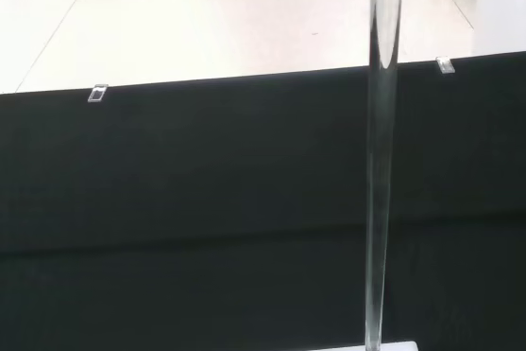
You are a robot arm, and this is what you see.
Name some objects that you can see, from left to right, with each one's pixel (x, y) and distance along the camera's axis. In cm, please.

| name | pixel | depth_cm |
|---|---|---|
| clear plastic clip | [98, 92] | 85.4 |
| clear plastic clip | [445, 63] | 86.3 |

